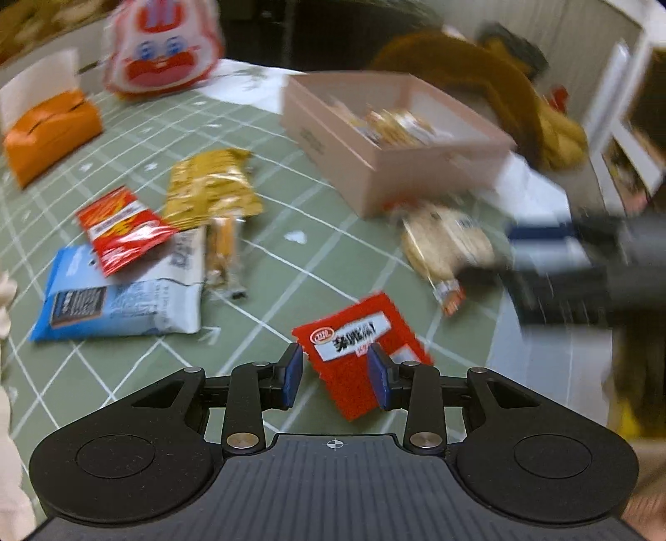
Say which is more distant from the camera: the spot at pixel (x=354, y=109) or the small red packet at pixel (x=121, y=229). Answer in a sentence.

For the spot at pixel (x=354, y=109) versus the small red packet at pixel (x=121, y=229), the deeper object is the spot at pixel (x=354, y=109).

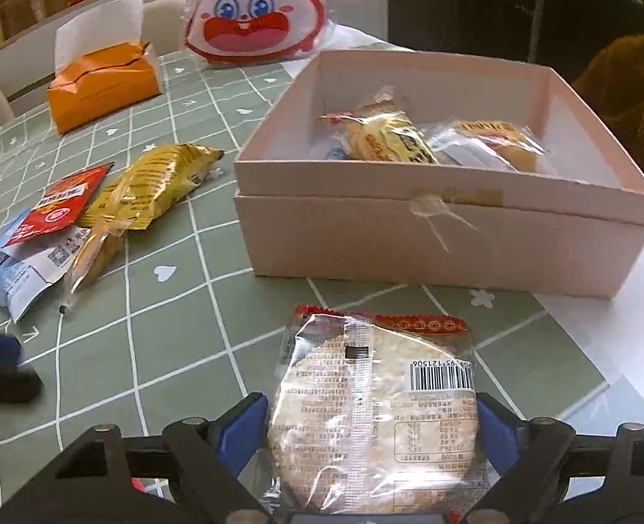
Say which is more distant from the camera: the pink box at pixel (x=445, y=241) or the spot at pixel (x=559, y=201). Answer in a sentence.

For the pink box at pixel (x=445, y=241) versus the spot at pixel (x=559, y=201), the deeper object is the pink box at pixel (x=445, y=241).

